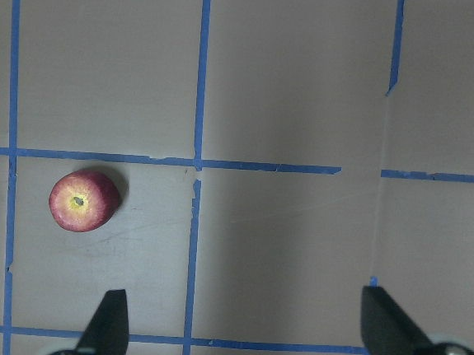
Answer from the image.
The gap from the gripper tips to the red apple is around 322 millimeters.
